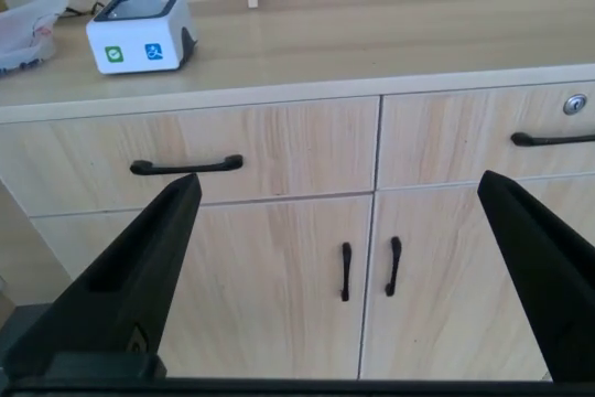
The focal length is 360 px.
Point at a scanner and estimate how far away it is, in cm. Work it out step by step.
Position in the image: (139, 35)
Opposite edges: (89, 39), (195, 31)
Size in the image = sqrt((195 - 89)**2 + (39 - 31)**2) = 106 px
Real size ~ 12.6 cm
Distance from the camera = focal length * real size / size in the image = 360 * 12.6 / 106 = 42.8 cm
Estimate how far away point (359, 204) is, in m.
0.503
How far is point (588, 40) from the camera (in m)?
0.461
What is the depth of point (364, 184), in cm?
47.8
